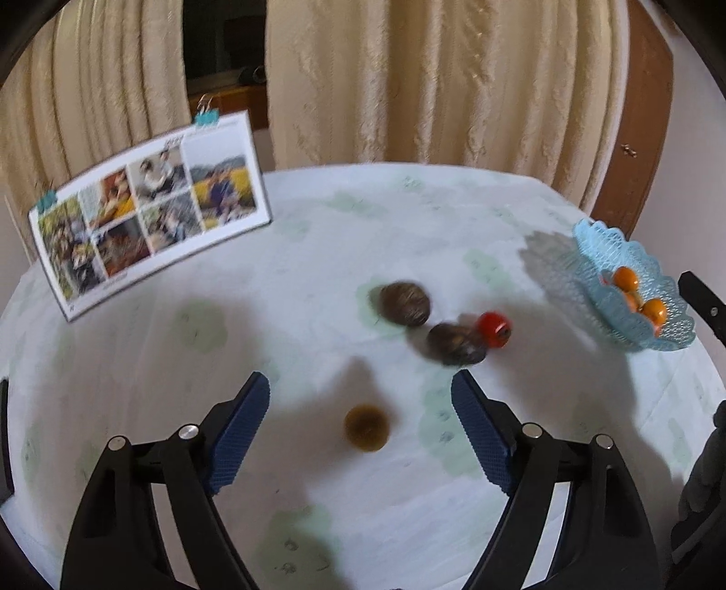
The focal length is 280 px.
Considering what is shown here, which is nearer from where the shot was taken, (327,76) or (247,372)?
(247,372)

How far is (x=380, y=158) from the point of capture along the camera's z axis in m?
0.67

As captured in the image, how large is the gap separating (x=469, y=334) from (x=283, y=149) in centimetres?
56.5

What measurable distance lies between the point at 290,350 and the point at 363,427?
82 millimetres

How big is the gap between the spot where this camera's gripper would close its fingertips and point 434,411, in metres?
0.07

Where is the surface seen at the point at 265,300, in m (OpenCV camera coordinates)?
(-0.080, 0.001, 0.225)

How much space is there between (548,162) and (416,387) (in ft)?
3.05

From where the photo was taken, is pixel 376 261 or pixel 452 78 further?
pixel 452 78

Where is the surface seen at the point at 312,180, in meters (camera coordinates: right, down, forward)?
(-0.068, -0.171, 0.372)

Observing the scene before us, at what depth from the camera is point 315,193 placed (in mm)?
368

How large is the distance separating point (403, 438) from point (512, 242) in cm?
27.5

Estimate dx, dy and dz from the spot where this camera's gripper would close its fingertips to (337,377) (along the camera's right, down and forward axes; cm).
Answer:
(-1.5, 1.7, 4.8)

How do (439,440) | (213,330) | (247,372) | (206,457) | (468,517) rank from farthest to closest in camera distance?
(213,330) → (247,372) → (439,440) → (468,517) → (206,457)

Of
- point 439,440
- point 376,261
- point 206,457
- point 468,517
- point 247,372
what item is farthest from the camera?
point 376,261

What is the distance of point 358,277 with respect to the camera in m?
0.25

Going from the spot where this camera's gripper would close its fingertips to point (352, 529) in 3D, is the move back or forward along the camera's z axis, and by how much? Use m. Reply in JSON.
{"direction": "back", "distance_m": 0.021}

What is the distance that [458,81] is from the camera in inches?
19.71

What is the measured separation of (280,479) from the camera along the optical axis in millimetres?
127

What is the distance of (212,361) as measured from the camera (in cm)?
18.0

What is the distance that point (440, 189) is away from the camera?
15.77 inches

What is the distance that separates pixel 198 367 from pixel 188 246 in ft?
0.52

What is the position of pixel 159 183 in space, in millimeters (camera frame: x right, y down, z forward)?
(-211, -122, 218)

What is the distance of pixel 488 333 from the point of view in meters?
0.19

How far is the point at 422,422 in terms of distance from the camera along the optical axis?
0.16 meters

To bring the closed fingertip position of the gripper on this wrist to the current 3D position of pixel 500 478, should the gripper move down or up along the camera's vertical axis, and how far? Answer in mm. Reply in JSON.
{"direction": "down", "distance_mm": 18}

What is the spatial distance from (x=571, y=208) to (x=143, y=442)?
712 mm
